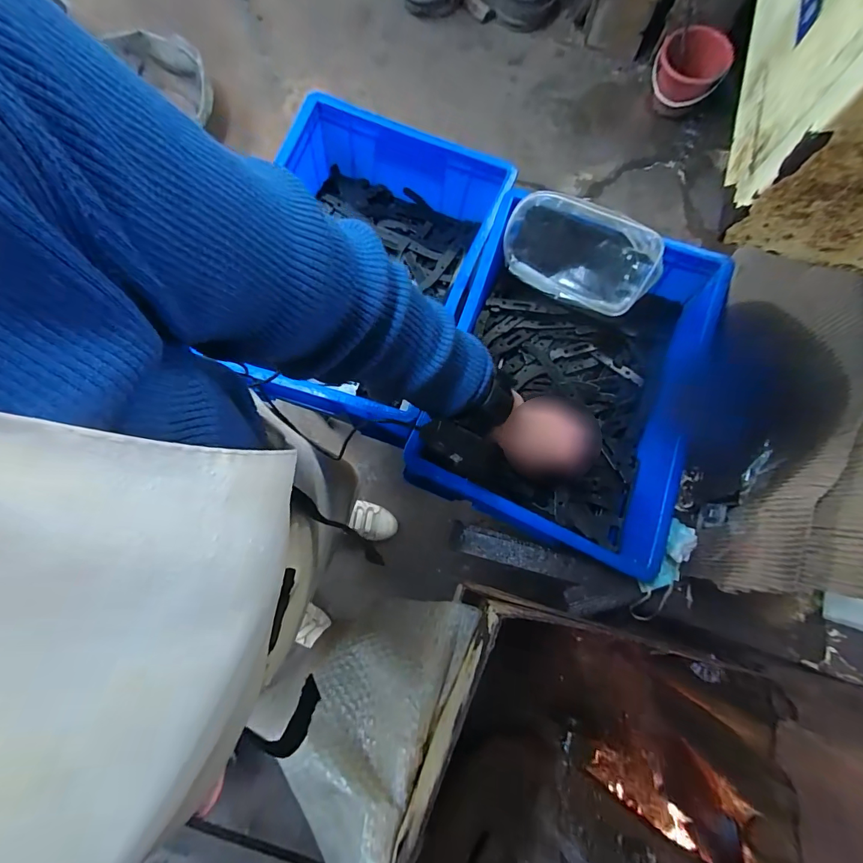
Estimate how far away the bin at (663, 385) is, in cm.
56.2
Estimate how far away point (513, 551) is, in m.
0.52
